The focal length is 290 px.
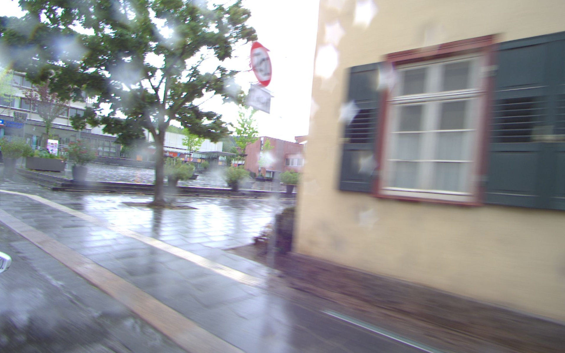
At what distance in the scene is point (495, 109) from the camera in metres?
2.74

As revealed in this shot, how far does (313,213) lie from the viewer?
3840 mm

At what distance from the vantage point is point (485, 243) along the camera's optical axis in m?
2.79

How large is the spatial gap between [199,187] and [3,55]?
393 inches

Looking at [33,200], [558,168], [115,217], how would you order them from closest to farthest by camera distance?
[558,168] → [115,217] → [33,200]

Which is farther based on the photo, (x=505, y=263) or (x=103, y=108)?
(x=103, y=108)

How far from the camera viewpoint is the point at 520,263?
262 cm

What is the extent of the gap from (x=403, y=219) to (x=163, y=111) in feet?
30.1

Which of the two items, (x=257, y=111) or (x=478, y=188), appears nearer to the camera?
(x=478, y=188)

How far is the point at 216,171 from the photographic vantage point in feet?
192

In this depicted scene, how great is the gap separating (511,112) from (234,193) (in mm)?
15975

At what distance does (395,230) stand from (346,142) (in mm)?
1148

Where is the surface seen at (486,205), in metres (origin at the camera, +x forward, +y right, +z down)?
(2.79, 1.95, 0.19)

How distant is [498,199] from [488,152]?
44cm

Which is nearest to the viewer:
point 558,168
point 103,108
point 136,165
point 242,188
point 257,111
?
point 558,168

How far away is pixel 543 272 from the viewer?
2.54m

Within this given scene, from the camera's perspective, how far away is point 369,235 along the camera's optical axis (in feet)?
11.1

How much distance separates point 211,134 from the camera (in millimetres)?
10464

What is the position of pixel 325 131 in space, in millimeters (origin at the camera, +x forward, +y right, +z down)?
(3829, 551, -670)

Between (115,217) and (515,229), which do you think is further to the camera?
(115,217)

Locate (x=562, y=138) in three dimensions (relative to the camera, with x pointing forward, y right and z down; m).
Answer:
(2.47, 2.36, -0.38)

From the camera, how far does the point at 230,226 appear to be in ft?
25.1

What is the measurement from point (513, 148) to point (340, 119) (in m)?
1.80
